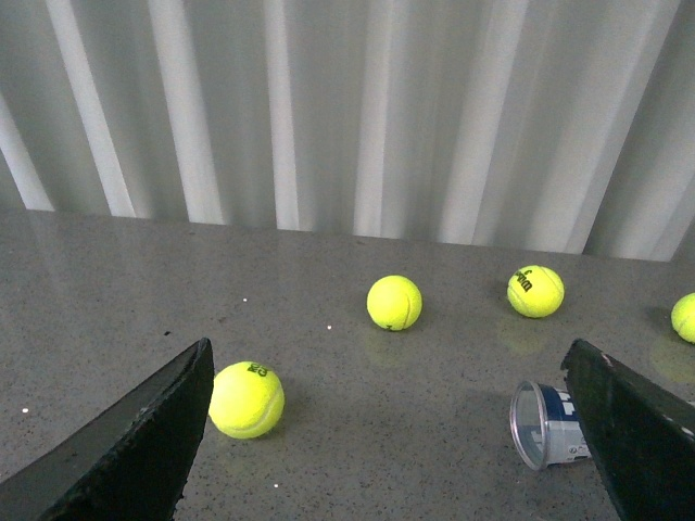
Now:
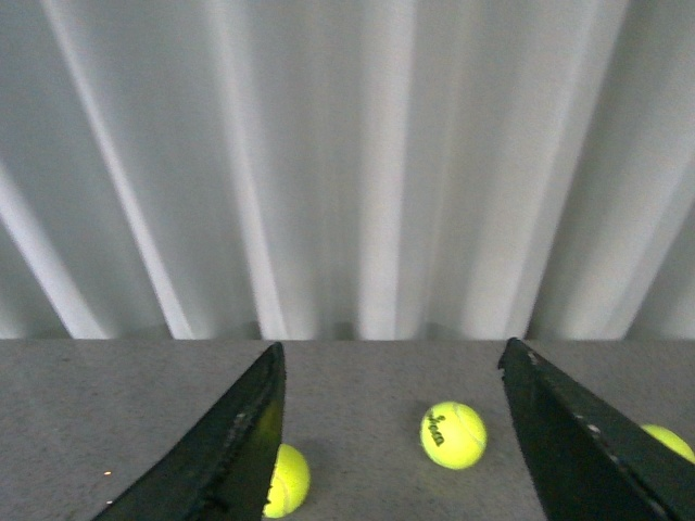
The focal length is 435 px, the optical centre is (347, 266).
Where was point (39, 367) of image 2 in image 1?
[174, 235]
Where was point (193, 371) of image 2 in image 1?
[303, 248]
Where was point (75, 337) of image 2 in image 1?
[198, 219]
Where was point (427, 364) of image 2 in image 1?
[500, 260]
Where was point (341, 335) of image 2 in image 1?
[428, 231]
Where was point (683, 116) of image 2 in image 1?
out of view
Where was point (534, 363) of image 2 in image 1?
on the gripper
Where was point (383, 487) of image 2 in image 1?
[477, 326]
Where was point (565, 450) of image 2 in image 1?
on the gripper
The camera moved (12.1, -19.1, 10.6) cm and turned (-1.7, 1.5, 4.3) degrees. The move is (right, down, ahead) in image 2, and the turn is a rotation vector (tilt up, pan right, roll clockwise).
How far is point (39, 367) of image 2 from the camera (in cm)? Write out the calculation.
Same point in image 1: (174, 235)
Lens distortion: small
Corrected for the turn = (174, 235) rotated by (1.7, -1.5, -4.3) degrees = (158, 235)
Disparity in y = 235 - 367 = -132 px
Pixels from centre = 235 - 266 = -31 px
Depth = (focal length × move down - pixels from centre × move ahead) / disparity = (435 × (-19.1) - (-31) × 10.6) / (-132) = (-8308.5 - (-328.6)) / (-132) = -7979.9 / (-132) = 60.5 cm
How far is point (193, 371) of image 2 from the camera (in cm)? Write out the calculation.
Same point in image 1: (303, 248)
Lens distortion: small
Corrected for the turn = (303, 248) rotated by (1.7, -1.5, -4.3) degrees = (290, 239)
Disparity in y = 239 - 371 = -132 px
Pixels from centre = 239 - 266 = -27 px
Depth = (focal length × move down - pixels from centre × move ahead) / disparity = (435 × (-19.1) - (-27) × 10.6) / (-132) = (-8308.5 - (-286.2)) / (-132) = -8022.3 / (-132) = 60.8 cm
